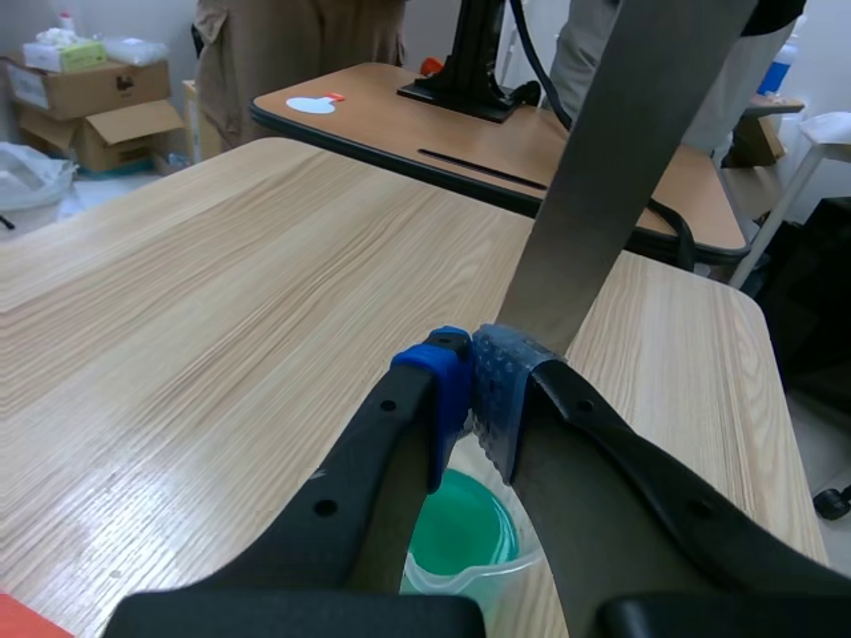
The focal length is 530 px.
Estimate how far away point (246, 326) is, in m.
0.38
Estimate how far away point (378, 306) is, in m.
0.42
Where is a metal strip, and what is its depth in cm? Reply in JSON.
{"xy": [666, 49], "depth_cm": 13.4}
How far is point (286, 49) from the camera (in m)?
1.00
